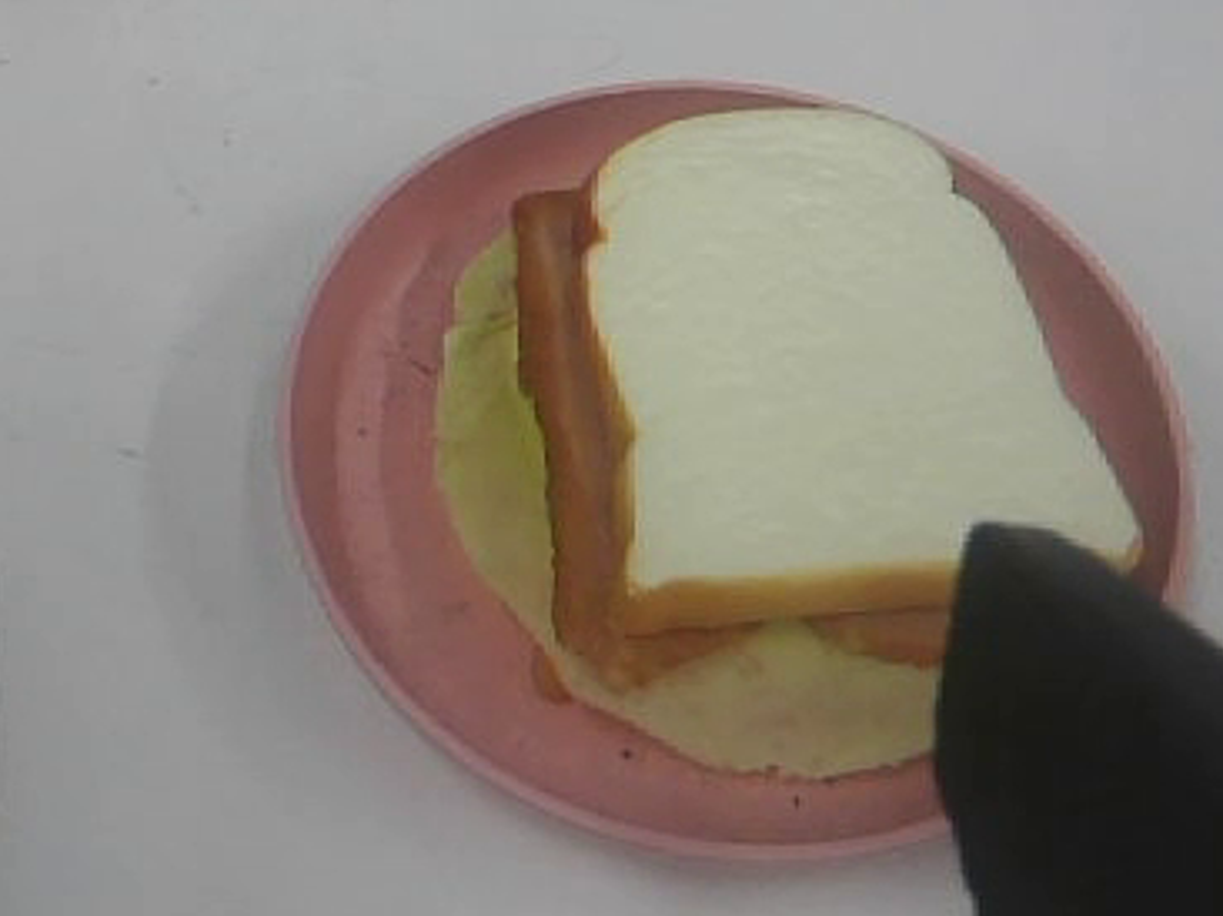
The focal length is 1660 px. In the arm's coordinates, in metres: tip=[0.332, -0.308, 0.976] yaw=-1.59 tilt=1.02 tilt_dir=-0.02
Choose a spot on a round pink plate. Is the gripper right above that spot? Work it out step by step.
Round pink plate: pixel (369, 486)
Going straight down, the gripper lands: below the image
Error right in the image ≈ -0.017 m
Error up in the image ≈ 0.141 m
Image right, in the arm's axes = (cos(yaw), sin(yaw)) = (cos(-1.59), sin(-1.59)) = (-0.019, -1.000)
Image up, in the arm's axes = (-sin(yaw), cos(yaw)) = (1.000, -0.019)
Move = error right · image right + error up · image up = -0.017 · (-0.019, -1.000) + 0.141 · (1.000, -0.019) = (0.141, 0.014) m
Target = tip + move = (0.332, -0.308) + (0.141, 0.014) = (0.473, -0.294) m
Distance to move = √(0.141² + 0.014²) = 0.142 m
Lined up (within 0.02 m)? 0.142 ≥ 0.02, so no
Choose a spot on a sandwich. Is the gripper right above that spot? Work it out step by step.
Sandwich: pixel (800, 399)
Going straight down, the gripper lands: below the image
Error right in the image ≈ 0.078 m
Error up in the image ≈ 0.141 m
Image right, in the arm's axes = (cos(yaw), sin(yaw)) = (cos(-1.59), sin(-1.59)) = (-0.019, -1.000)
Image up, in the arm's axes = (-sin(yaw), cos(yaw)) = (1.000, -0.019)
Move = error right · image right + error up · image up = 0.078 · (-0.019, -1.000) + 0.141 · (1.000, -0.019) = (0.140, -0.081) m
Target = tip + move = (0.332, -0.308) + (0.140, -0.081) = (0.472, -0.389) m
Distance to move = √(0.140² + (-0.081)²) = 0.162 m
Lined up (within 0.02 m)? 0.162 ≥ 0.02, so no
